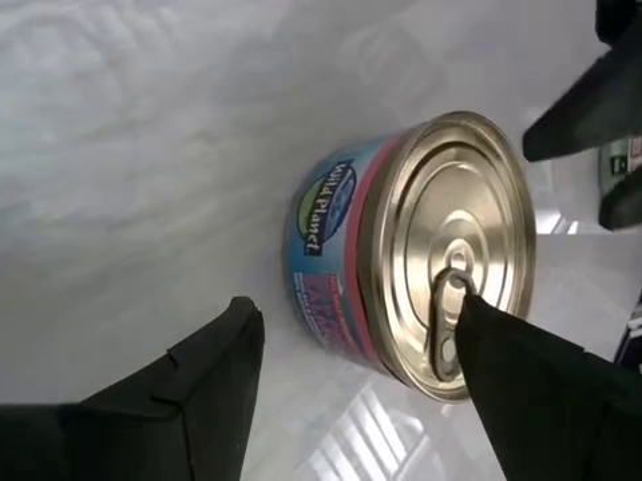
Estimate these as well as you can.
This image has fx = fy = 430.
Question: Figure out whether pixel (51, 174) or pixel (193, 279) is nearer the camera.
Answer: pixel (51, 174)

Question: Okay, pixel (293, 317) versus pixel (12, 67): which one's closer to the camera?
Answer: pixel (12, 67)

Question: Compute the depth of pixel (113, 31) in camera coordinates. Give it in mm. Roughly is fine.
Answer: about 105 mm

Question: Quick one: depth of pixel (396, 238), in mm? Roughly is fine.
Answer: about 113 mm

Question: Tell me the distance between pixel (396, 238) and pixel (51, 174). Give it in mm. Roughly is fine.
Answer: about 84 mm

